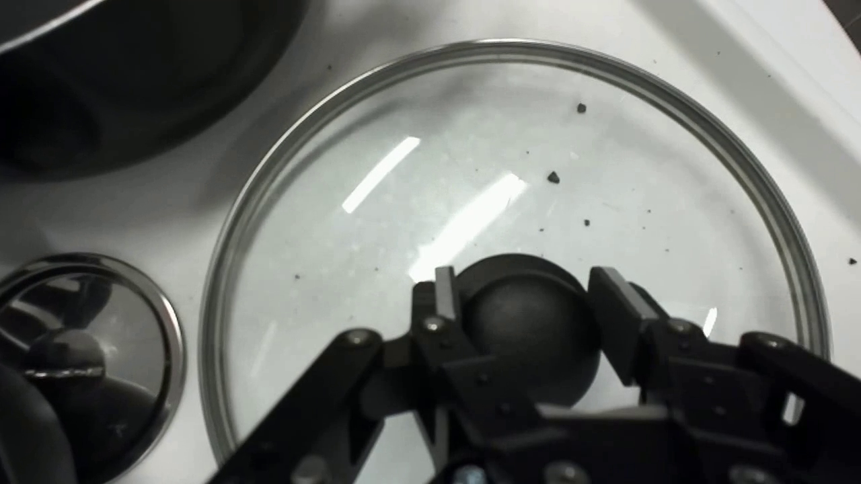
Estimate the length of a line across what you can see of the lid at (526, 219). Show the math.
Real span ≈ 23.3 cm
Edge pixels: (210, 274), (769, 178)
Span in the image = √((769 - 210)² + (274 - 178)²) = 567 px
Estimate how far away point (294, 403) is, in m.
0.096
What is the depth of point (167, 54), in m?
0.162
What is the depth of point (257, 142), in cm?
23.6
